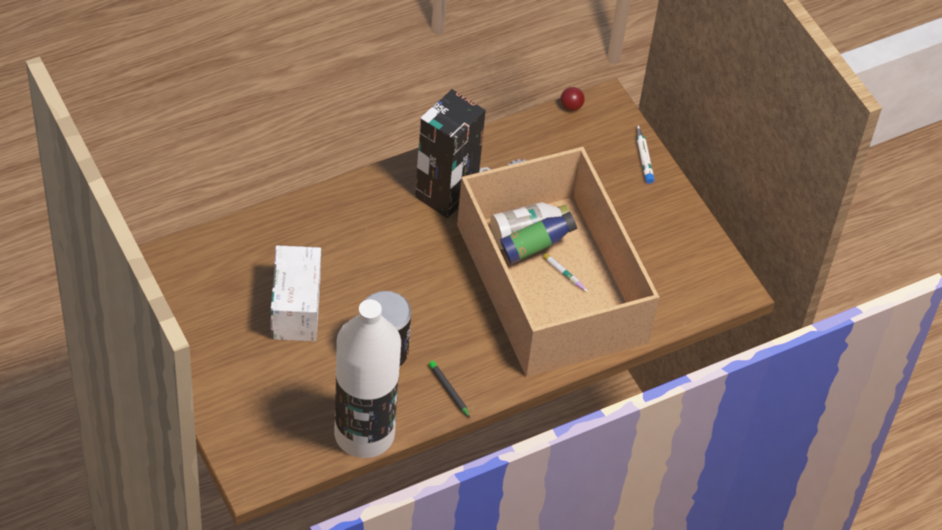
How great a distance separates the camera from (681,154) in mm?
3733

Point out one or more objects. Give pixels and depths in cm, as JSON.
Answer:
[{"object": "bottle", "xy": [537, 236], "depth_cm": 340.7}, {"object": "ball", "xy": [572, 99], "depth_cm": 362.6}]

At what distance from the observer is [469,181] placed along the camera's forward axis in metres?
3.413

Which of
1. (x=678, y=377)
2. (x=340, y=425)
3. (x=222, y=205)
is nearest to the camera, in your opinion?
(x=340, y=425)

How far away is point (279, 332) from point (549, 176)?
492 mm

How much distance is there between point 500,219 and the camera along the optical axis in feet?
11.288

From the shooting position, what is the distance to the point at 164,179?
448.9cm

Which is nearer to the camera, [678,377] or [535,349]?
[535,349]

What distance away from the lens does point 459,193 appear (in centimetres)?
349.1

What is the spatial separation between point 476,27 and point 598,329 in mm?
1609

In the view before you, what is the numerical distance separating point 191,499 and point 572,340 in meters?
0.622

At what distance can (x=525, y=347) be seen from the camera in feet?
10.846

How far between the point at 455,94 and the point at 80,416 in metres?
0.858

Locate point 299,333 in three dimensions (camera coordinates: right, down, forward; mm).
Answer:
(-255, 101, 3338)

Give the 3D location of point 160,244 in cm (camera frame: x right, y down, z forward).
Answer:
(-47.8, -3.2, 344.5)

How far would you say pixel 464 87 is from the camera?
15.364 ft

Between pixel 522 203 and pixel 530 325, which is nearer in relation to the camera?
pixel 530 325

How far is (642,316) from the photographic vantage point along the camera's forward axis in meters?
3.322
